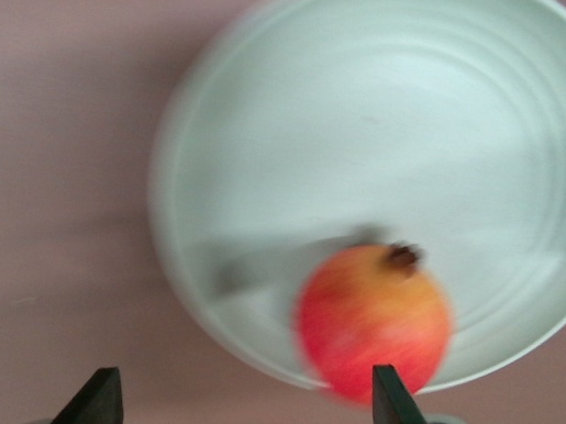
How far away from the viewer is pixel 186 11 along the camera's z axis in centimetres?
20.8

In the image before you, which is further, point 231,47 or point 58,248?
point 58,248

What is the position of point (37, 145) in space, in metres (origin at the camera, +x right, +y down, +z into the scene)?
(-0.140, -0.038, 0.240)

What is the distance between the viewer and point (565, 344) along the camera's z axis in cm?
26.6

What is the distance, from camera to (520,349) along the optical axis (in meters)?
0.238

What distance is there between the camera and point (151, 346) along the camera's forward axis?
0.953 ft

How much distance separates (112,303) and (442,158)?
222 mm

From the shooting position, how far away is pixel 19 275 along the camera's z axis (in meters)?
0.276

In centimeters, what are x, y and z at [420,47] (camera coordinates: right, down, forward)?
(6.4, -7.7, 20.1)

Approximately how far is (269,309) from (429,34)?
0.171 metres

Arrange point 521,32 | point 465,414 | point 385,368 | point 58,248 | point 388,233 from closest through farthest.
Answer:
point 385,368 < point 521,32 < point 388,233 < point 58,248 < point 465,414

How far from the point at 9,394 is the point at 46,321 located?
87mm

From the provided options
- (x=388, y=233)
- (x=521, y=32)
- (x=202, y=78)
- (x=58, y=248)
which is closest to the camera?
(x=521, y=32)

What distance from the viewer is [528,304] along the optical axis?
238mm

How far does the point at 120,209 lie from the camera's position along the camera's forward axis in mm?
251

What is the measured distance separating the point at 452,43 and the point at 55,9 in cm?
19.4

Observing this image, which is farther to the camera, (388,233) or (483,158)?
(388,233)

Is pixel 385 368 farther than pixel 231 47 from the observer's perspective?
No

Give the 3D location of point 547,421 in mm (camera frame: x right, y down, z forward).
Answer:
(182, 144, 291)

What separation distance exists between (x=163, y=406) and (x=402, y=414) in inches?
9.81

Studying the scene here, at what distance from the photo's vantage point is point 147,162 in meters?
0.239

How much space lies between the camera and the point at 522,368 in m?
0.276

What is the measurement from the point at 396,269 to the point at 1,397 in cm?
31.8
